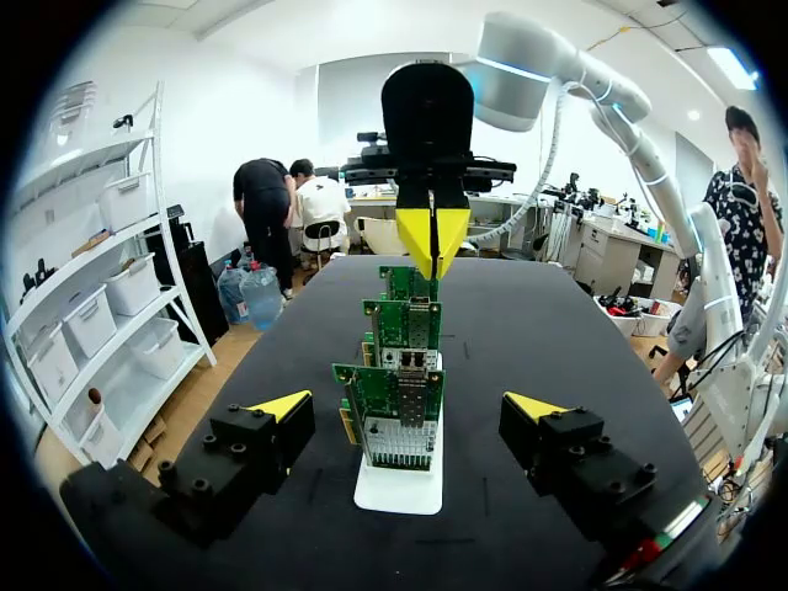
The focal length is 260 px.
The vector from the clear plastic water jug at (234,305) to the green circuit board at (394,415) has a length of 202 cm.
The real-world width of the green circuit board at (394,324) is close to 6 cm.
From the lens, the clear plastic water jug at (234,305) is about 169 cm away.
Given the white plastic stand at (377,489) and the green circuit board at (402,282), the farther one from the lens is the green circuit board.
